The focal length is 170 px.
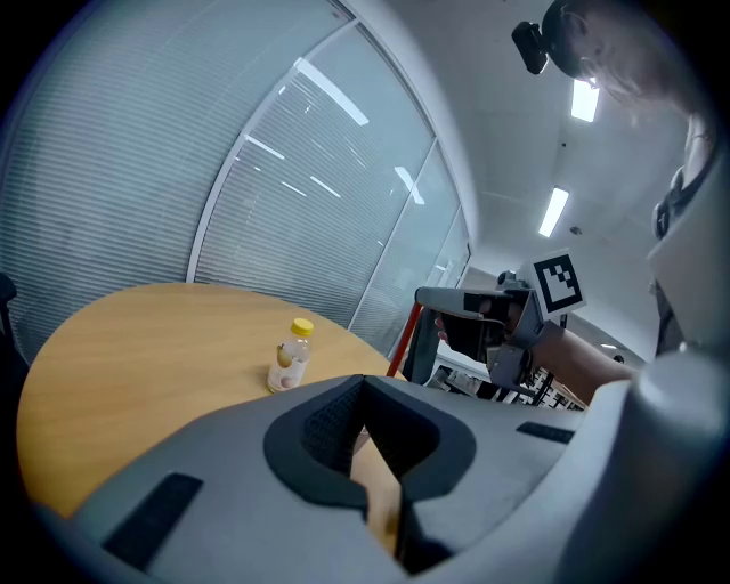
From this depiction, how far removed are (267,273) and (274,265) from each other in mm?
53

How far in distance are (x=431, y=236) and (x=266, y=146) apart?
173.1 centimetres

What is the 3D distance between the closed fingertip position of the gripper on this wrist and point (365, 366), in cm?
54.9

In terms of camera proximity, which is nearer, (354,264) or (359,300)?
(354,264)

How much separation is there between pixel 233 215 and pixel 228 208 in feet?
0.114

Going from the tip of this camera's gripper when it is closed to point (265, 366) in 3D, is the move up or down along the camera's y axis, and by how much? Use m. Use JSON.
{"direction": "down", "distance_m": 0.136}

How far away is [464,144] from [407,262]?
1707 mm

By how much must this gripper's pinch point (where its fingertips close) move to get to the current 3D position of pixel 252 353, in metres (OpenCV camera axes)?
(-0.312, 0.111, 0.293)

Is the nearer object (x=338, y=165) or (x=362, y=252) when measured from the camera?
(x=338, y=165)

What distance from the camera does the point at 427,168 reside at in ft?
4.201

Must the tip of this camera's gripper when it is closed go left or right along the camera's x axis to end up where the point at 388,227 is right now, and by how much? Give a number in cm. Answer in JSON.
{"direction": "right", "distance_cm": 16.9}

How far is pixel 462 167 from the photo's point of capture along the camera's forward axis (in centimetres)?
169.6

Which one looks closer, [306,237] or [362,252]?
[306,237]

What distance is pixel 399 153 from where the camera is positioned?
1.027 meters

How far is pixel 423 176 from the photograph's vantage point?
51.09 inches

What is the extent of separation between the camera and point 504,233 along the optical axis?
3097mm

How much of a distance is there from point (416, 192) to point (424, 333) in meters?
1.207

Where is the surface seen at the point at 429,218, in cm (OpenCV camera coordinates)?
(65.5, -75.7, 162.6)

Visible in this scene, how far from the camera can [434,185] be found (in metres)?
1.449

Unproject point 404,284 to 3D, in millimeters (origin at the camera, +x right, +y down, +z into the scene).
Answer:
(417, -81, 1815)

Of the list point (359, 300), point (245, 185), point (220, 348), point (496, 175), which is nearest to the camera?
point (220, 348)

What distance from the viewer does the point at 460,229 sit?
7.848 feet

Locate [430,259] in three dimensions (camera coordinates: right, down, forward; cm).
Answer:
(80.7, -40.6, 203.7)

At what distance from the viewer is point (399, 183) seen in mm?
1155

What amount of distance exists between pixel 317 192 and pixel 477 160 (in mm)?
2591

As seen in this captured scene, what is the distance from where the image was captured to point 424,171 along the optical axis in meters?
1.281

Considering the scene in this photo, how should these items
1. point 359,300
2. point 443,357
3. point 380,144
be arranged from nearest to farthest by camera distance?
point 380,144 < point 443,357 < point 359,300
